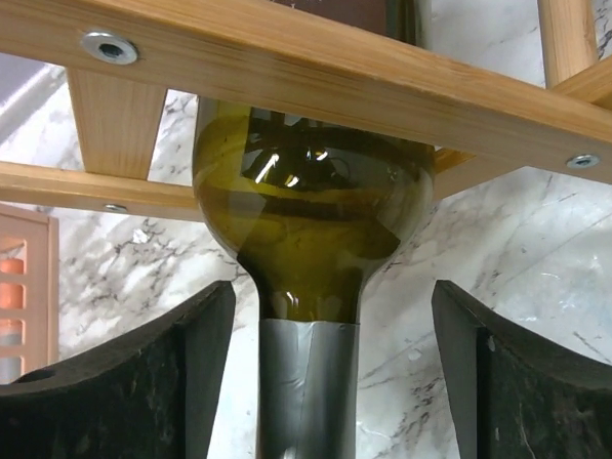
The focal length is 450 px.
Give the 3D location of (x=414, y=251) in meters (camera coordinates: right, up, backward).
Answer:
(0.051, -0.010, -0.202)

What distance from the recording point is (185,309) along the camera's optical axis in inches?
4.79

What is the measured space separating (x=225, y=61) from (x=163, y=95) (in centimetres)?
4.2

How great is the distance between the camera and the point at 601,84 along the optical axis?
0.296 ft

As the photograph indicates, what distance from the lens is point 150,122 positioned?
12.1cm

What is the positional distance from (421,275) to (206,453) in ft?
0.382

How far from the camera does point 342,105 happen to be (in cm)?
8.4

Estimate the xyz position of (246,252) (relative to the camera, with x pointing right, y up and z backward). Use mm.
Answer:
(-15, -6, -120)

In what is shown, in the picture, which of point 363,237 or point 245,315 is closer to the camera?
point 363,237

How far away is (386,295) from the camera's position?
20.3 centimetres

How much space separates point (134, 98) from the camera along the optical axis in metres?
0.110

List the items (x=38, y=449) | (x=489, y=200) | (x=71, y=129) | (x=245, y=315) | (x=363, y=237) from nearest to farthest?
1. (x=38, y=449)
2. (x=363, y=237)
3. (x=489, y=200)
4. (x=245, y=315)
5. (x=71, y=129)

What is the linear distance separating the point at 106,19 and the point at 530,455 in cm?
9.2

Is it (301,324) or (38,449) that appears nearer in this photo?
(38,449)

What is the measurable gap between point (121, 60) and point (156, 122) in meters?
0.048

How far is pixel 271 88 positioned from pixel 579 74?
0.071 meters

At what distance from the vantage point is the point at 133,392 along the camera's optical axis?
86mm

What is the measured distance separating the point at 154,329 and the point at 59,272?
0.222m

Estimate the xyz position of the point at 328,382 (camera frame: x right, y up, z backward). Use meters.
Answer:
(0.006, -0.040, -0.115)

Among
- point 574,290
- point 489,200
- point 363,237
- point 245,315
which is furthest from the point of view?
point 245,315

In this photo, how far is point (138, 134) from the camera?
0.420 ft

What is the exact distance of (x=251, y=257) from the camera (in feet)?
0.392

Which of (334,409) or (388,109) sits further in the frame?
(334,409)
